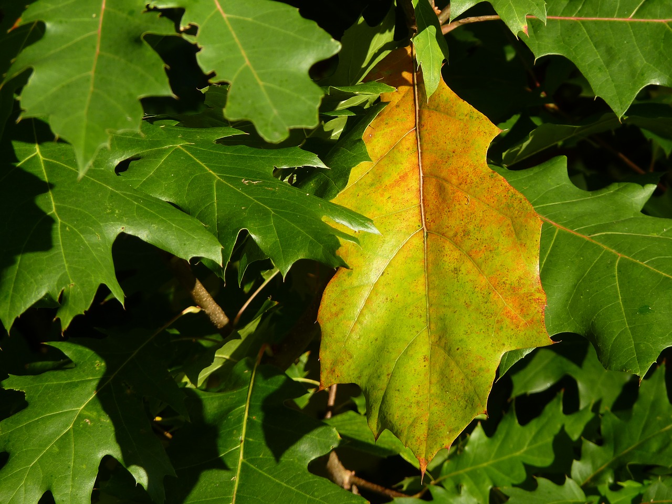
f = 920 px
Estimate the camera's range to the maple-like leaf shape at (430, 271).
34.5 cm
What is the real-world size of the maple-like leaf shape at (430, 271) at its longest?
15.5 cm
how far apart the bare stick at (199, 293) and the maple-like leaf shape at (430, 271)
10.4 cm
